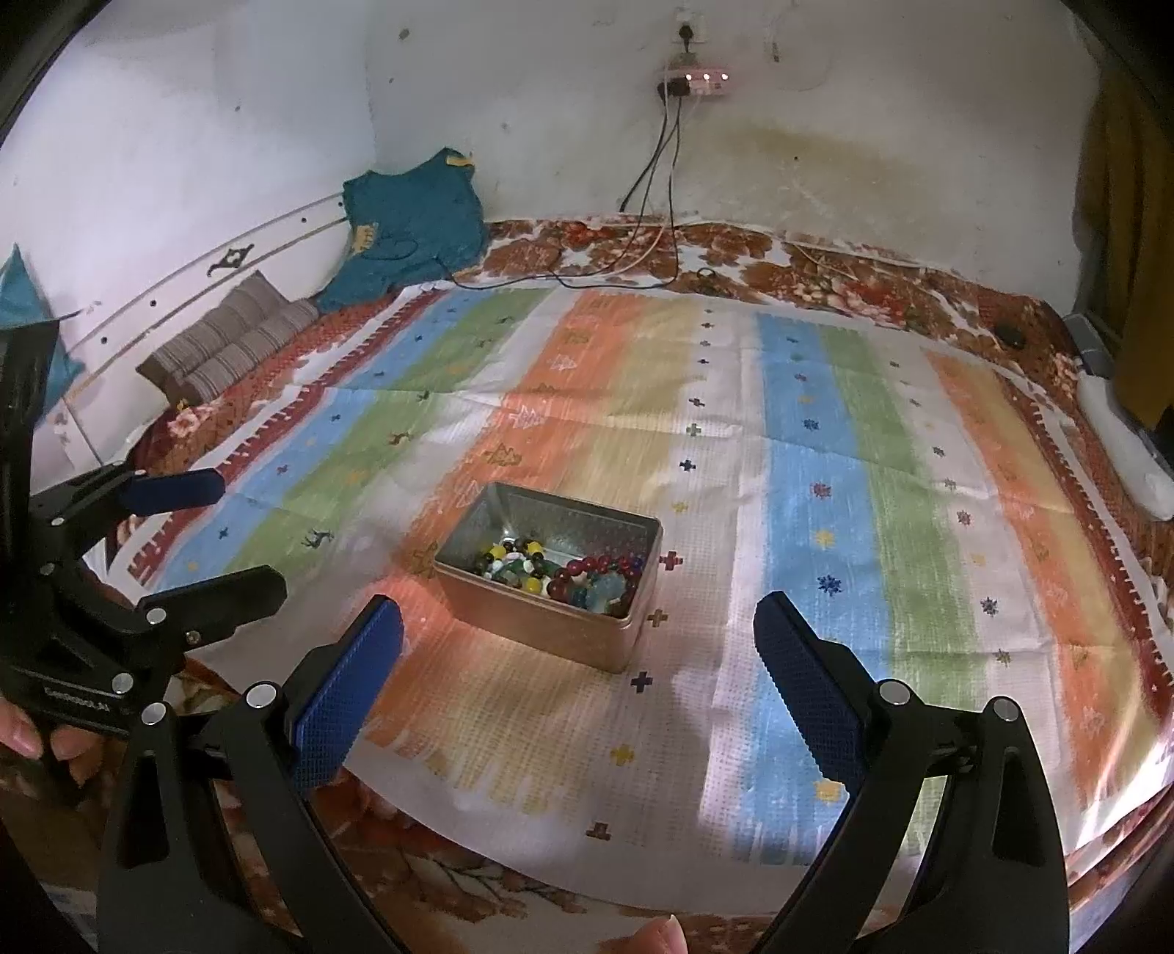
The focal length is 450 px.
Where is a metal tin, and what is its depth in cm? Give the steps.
Position in the image: (572, 528)
Endpoints: (522, 642), (567, 498)
Apparent size = sqrt((567 - 522)^2 + (642 - 498)^2) = 151 px
Physical size ≈ 11.1 cm
Distance from the camera = focal length * physical size / apparent size = 450 * 11.1 / 151 = 33.1 cm
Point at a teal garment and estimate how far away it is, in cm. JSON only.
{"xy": [417, 223], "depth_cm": 96.9}
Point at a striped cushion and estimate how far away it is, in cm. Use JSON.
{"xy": [254, 346], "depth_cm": 69.9}
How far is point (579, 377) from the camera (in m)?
0.58
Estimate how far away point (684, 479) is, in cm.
43.7
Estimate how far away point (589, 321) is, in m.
0.70
